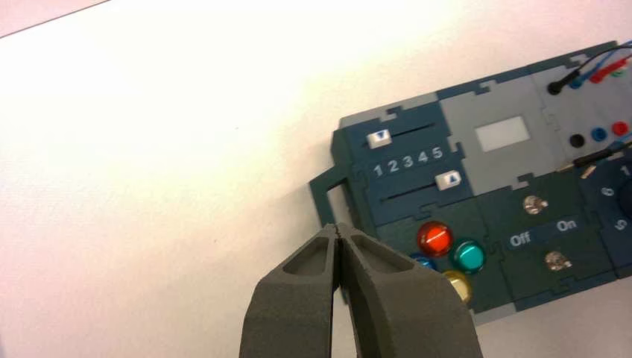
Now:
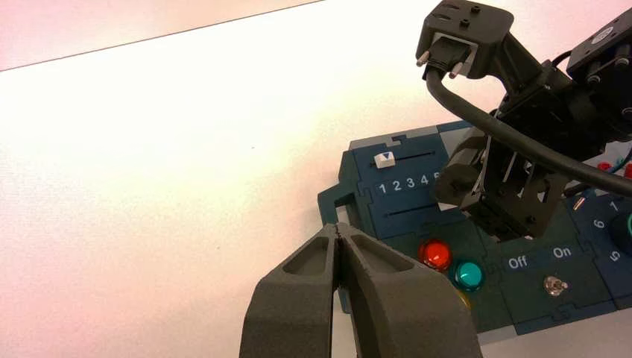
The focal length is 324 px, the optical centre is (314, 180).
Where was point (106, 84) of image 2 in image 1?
[61, 61]
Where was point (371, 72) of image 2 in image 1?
[360, 22]
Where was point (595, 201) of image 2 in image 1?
[606, 167]
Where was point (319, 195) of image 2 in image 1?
[310, 182]
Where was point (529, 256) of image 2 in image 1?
[532, 231]
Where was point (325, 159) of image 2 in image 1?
[316, 134]
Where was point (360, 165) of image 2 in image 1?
[352, 146]
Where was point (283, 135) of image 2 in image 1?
[267, 106]
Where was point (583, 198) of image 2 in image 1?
[593, 166]
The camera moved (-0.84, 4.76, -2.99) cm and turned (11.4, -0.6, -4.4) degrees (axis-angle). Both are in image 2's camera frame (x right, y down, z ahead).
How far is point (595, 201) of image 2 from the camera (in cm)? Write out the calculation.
Match in image 1: (606, 167)
Lens distortion: small
Without the rotation = (606, 167) rotated by (-11.4, 0.6, 4.4) degrees = (616, 255)
Disparity in y = 255 - 201 = 54 px
Pixels from centre = 255 - 180 = 75 px
Depth = (focal length × move down - pixels from centre × move ahead) / disparity = (324 × 4.76 - 75 × (-2.99)) / 54 = (1542.24 - (-224.25)) / 54 = 1766.49 / 54 = 32.7 cm
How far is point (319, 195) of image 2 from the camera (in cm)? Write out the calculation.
Match in image 1: (310, 182)
Lens distortion: small
Without the rotation = (310, 182) rotated by (-11.4, 0.6, 4.4) degrees = (311, 247)
Disparity in y = 247 - 195 = 52 px
Pixels from centre = 247 - 180 = 67 px
Depth = (focal length × move down - pixels from centre × move ahead) / disparity = (324 × 4.76 - 67 × (-2.99)) / 52 = (1542.24 - (-200.33)) / 52 = 1742.57 / 52 = 33.5 cm
